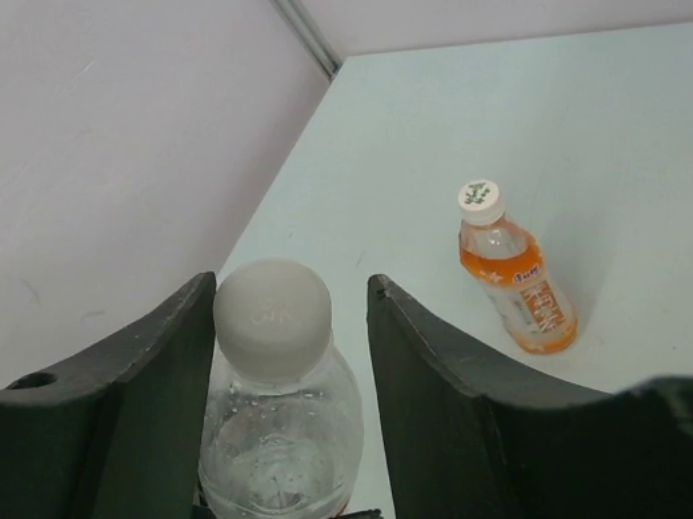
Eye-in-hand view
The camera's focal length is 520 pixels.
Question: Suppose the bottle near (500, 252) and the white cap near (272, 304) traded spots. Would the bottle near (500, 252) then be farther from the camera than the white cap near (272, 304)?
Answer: No

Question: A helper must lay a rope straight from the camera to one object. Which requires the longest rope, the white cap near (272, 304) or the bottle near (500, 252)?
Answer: The bottle

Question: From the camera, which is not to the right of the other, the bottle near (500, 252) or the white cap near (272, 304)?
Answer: The white cap

